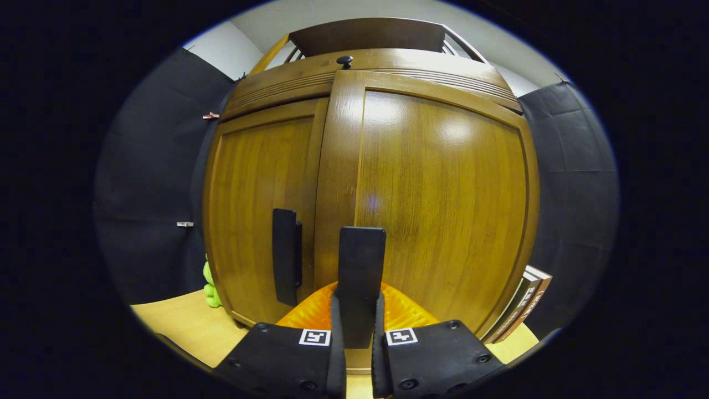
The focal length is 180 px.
camera range to point (x=413, y=259) = 15.9 cm
camera range to point (x=277, y=233) = 19.3 cm
camera range to point (x=325, y=296) = 10.6 cm
camera range to point (x=251, y=205) = 23.5 cm
